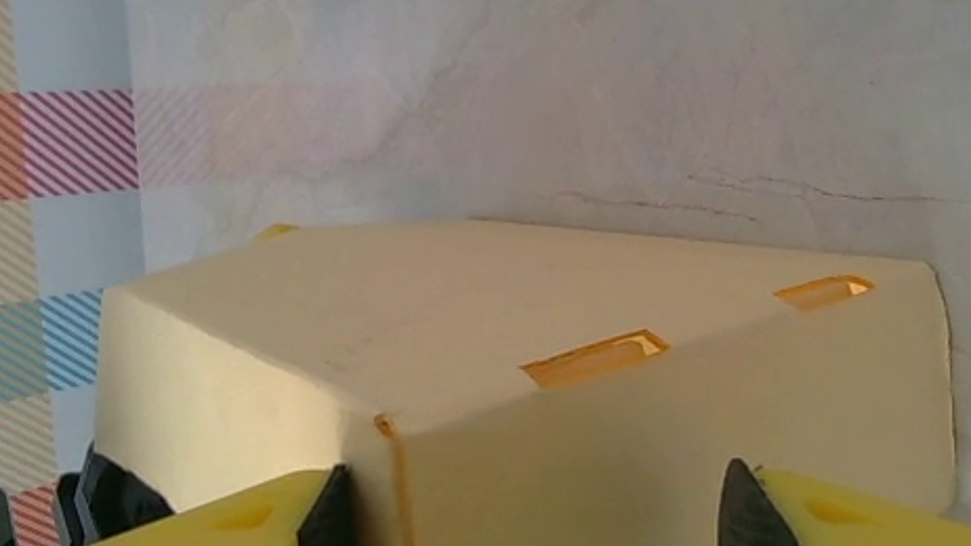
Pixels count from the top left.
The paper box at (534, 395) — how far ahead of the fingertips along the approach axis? approximately 6 mm
